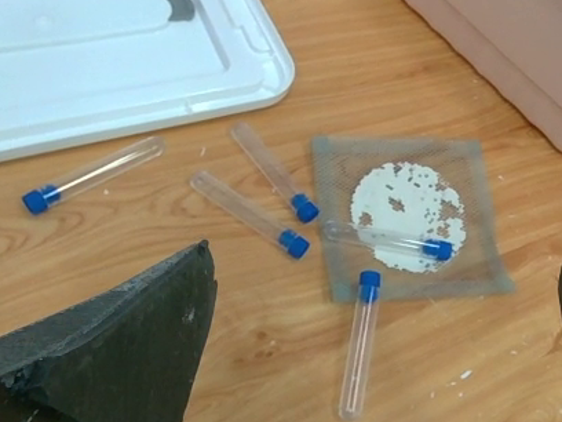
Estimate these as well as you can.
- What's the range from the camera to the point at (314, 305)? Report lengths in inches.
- Roughly 14.2in from the viewpoint.
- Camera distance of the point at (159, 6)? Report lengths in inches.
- Depth: 18.0in.
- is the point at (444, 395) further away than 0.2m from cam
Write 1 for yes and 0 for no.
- 1
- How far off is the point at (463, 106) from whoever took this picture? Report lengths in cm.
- Roughly 46.5cm from the viewpoint.
